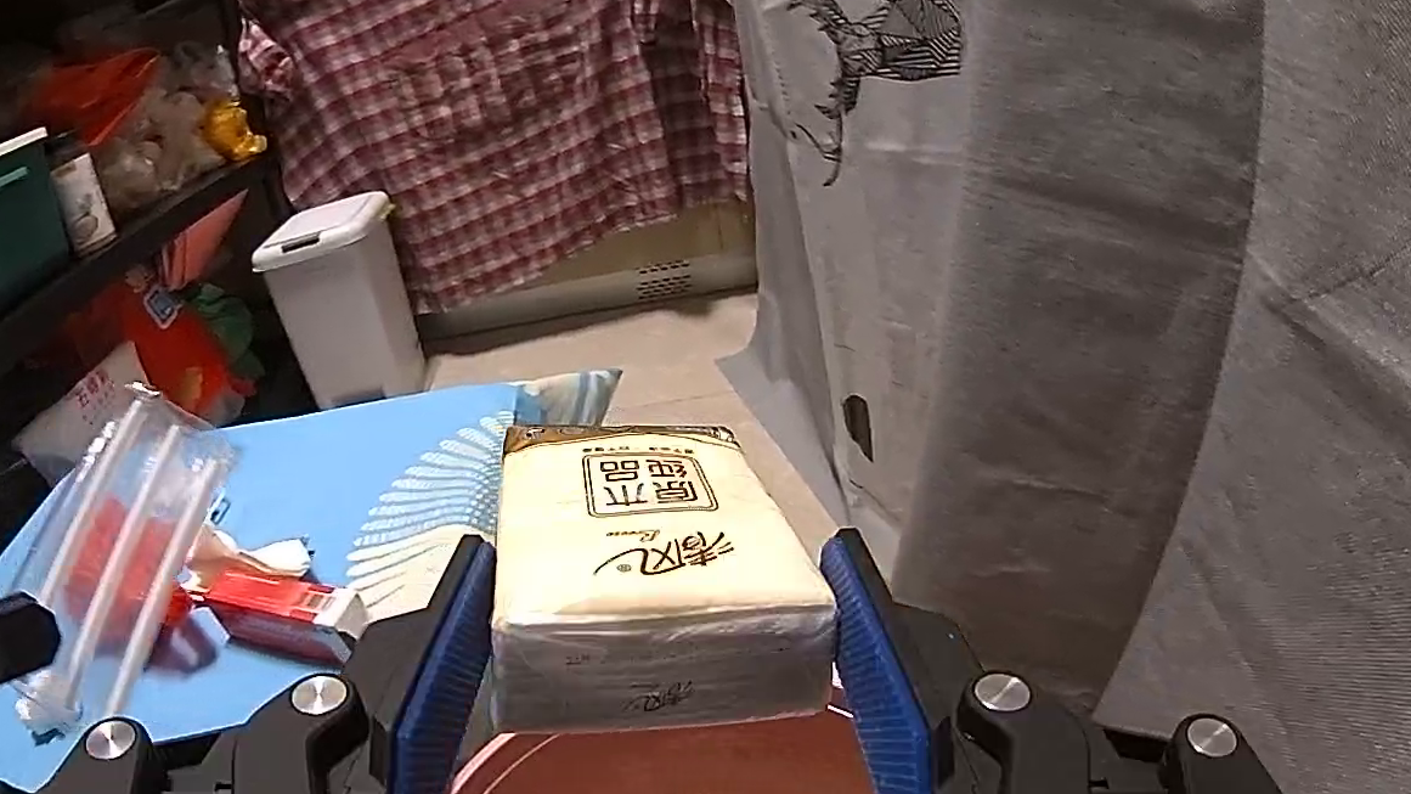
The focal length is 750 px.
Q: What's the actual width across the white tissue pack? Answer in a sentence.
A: It's about 0.050m across.
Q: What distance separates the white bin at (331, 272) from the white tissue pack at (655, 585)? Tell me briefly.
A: Estimated: 1.062m.
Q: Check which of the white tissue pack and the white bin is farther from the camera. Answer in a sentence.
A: It would be the white bin.
